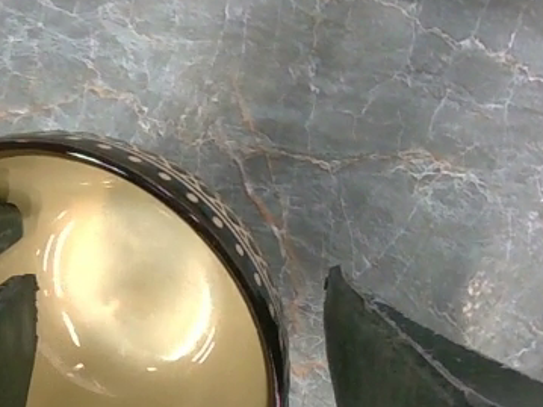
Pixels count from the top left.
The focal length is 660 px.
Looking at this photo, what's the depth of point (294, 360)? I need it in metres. Somewhere near 0.229m.
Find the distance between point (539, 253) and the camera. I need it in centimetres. Somewhere near 21.5cm.
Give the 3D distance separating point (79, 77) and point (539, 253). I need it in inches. Around 6.8in.
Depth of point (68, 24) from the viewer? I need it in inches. Depth: 9.7in.
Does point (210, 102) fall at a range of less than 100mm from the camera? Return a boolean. False
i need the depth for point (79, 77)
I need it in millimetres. About 245mm.
